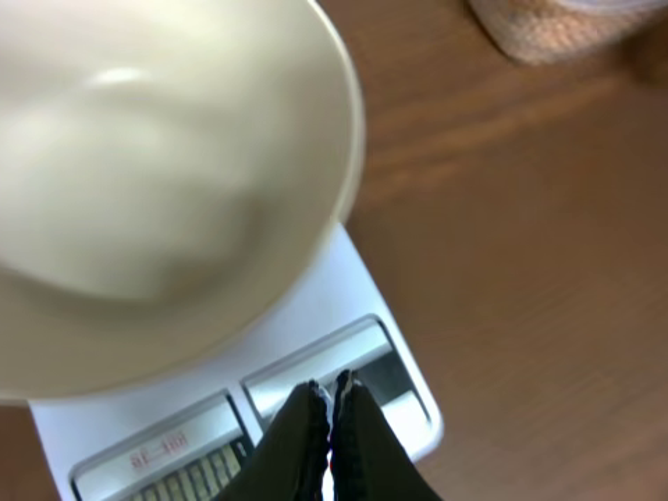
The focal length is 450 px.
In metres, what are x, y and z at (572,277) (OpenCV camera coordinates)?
(0.129, 0.015, 0.244)

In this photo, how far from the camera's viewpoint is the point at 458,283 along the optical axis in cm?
23.6

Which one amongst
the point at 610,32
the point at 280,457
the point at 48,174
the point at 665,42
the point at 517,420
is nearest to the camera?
the point at 280,457

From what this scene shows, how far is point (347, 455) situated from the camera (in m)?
0.071

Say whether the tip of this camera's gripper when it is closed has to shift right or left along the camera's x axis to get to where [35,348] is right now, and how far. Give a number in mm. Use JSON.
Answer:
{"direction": "left", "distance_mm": 87}

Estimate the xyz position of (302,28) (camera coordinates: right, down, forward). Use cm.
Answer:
(-1.1, -8.1, 16.4)

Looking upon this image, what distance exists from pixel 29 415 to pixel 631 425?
0.283 m

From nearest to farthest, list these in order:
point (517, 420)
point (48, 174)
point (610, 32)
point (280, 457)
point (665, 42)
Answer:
point (280, 457) → point (48, 174) → point (517, 420) → point (610, 32) → point (665, 42)

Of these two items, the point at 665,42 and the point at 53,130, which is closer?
the point at 53,130

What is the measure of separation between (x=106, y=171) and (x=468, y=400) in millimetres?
196

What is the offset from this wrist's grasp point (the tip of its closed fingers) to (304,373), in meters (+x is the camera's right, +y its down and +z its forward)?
(-0.012, 0.019, 0.099)

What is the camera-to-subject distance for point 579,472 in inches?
8.38

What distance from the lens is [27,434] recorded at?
0.636ft

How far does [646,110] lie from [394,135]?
6.62 inches

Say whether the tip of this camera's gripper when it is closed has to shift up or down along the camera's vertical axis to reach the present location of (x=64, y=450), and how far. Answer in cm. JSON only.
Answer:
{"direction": "down", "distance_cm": 4.4}

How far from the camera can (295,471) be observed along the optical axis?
0.061 m

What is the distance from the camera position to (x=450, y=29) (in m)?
0.290

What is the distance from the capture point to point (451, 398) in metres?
0.218

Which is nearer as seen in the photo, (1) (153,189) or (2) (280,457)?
(2) (280,457)

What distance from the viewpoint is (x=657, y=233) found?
0.259 meters

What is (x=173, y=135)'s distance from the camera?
203 millimetres

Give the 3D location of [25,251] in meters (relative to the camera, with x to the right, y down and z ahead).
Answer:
(-0.122, 0.000, 0.178)

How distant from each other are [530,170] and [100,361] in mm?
239

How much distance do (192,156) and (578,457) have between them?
22.9 centimetres

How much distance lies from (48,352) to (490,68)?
0.911 ft

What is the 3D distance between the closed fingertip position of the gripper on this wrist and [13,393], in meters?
0.076
